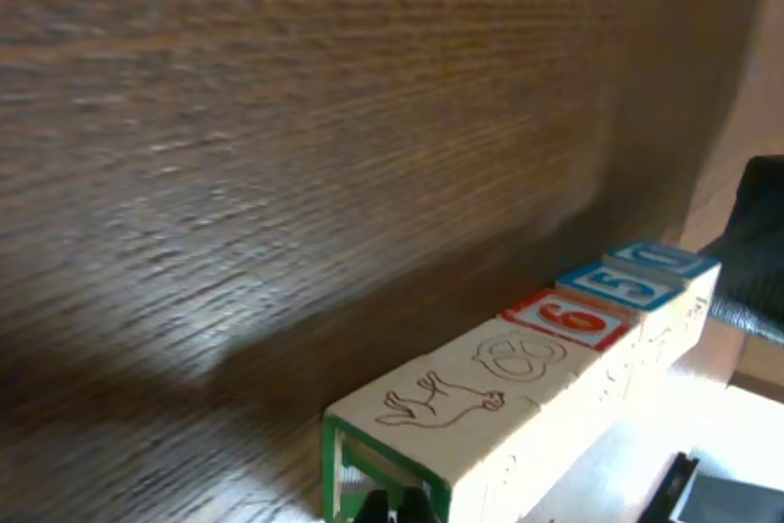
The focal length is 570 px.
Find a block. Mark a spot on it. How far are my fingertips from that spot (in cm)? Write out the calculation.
Where the fingertips would meet: pixel (395, 518), depth ≈ 9.5 cm
Block: pixel (472, 427), depth ≈ 10.5 cm
Forward = object depth - fingertip depth = 10.5 - 9.5 = 1.0 cm
Right of the fingertips ≈ 1.4 cm
Down from the fingertips ≈ -1.4 cm
Total distance = sqrt(forward^2 + right^2 + down^2) = sqrt(1.0^2 + 1.4^2 + (-1.4)^2) = 2.2 cm
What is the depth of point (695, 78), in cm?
22.6
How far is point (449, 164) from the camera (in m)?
0.12
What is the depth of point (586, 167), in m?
0.17
